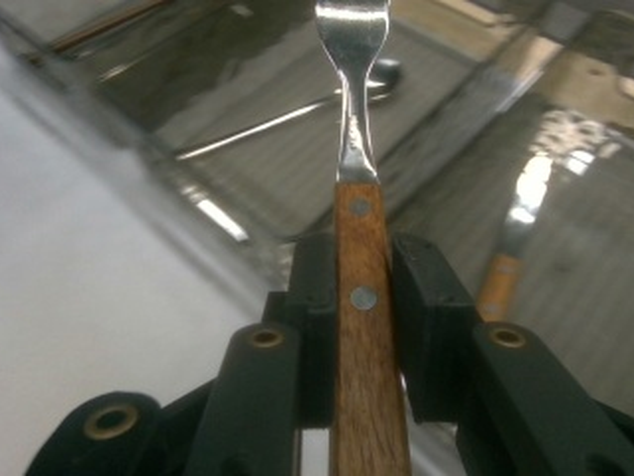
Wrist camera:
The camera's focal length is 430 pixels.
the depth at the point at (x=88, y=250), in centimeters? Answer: 27.0
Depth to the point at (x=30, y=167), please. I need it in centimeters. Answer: 30.4
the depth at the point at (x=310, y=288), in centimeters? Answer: 7.4
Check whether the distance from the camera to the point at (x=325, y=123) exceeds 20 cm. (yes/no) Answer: Yes.
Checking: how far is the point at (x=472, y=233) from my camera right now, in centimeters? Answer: 27.0
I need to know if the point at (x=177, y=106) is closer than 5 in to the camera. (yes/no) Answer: No.
